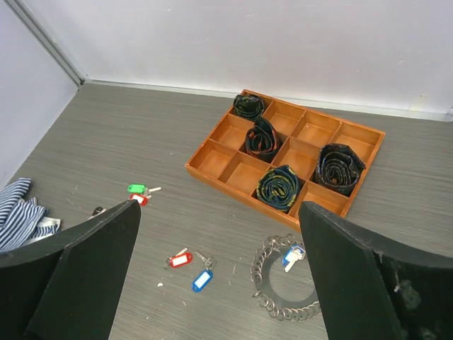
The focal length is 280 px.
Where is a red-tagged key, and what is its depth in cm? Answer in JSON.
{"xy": [185, 258], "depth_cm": 57.1}
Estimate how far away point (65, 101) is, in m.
0.989
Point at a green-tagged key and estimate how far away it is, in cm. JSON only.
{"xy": [134, 188], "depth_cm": 69.1}
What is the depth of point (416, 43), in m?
0.520
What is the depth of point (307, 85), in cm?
68.8
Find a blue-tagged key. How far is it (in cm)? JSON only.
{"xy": [203, 279], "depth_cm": 54.1}
